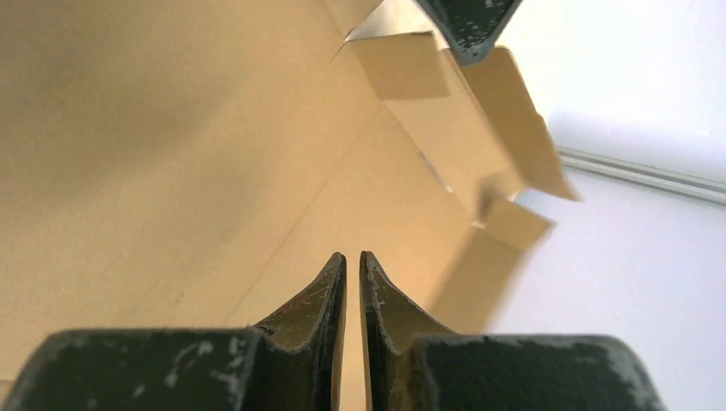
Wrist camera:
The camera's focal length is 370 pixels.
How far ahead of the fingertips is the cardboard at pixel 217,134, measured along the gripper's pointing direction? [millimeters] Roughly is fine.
80

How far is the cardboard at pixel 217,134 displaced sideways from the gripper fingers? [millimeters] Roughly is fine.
left: 75

